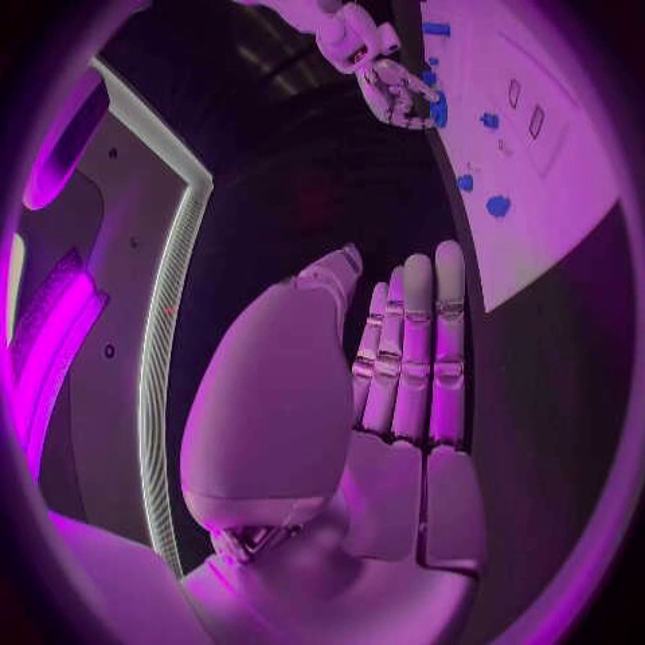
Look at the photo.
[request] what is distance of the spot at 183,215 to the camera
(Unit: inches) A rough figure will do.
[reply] 47 inches.
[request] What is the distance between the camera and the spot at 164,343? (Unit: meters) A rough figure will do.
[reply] 1.09 meters.
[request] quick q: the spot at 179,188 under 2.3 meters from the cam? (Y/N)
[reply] Y.
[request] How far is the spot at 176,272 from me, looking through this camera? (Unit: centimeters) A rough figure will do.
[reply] 118 centimeters.
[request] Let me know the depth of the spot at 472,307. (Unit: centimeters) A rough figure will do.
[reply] 25 centimeters.
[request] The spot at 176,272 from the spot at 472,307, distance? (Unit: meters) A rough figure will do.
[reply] 1.78 meters.
